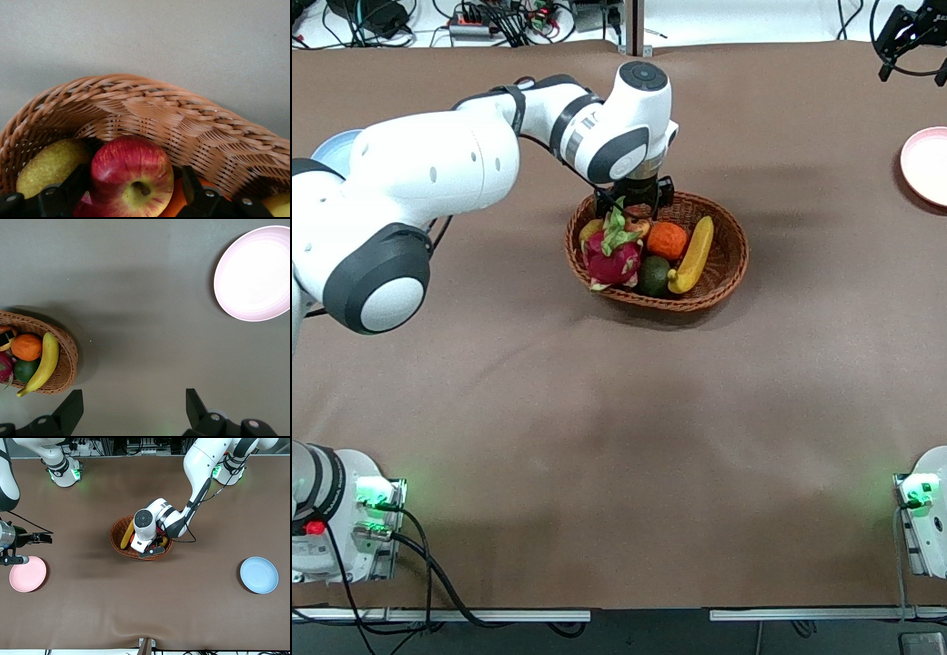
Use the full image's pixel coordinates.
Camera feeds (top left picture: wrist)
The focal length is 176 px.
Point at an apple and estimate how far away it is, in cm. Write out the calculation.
Pixel: (131, 175)
Opposite edges: (91, 175), (173, 175)
Size in the image = 173 - 91 = 82 px
Actual size: about 6.3 cm
Distance = focal length * actual size / size in the image = 176 * 6.3 / 82 = 13.5 cm
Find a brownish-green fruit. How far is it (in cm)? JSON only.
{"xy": [49, 165], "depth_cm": 13.7}
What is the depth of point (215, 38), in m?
0.17
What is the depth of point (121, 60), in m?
0.18
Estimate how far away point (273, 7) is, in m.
0.16
